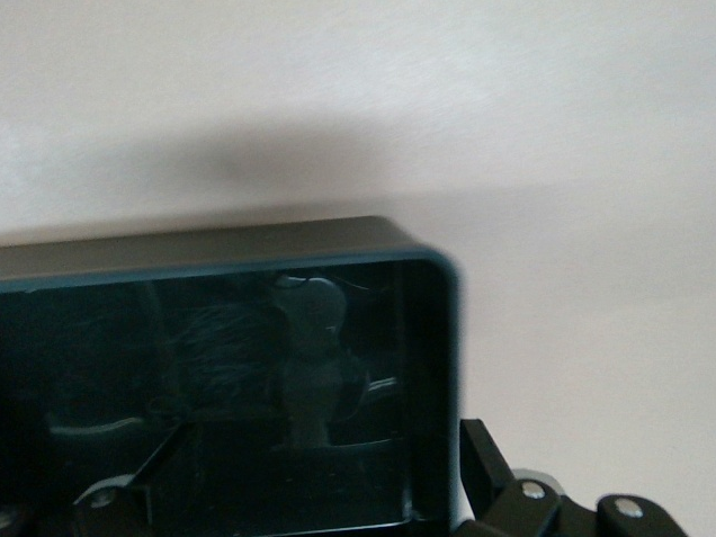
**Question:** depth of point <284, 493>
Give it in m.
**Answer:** Maybe 0.265 m.

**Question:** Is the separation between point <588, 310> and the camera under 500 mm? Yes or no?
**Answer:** yes

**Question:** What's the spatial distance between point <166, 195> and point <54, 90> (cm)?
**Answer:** That's roughly 6.8 cm.

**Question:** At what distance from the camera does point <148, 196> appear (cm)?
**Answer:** I'd say 22.5 cm.

